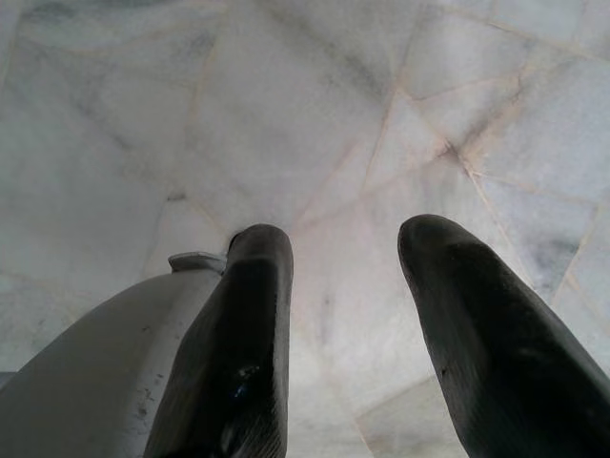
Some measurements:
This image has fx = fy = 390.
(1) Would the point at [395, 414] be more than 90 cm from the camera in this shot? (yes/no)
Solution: no
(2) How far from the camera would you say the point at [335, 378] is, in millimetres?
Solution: 654 mm
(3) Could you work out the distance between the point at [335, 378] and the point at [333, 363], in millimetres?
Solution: 27 mm
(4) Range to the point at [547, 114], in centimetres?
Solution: 64.2 cm
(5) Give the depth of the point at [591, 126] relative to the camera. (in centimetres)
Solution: 64.4 cm
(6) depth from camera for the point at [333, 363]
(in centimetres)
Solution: 65.2 cm
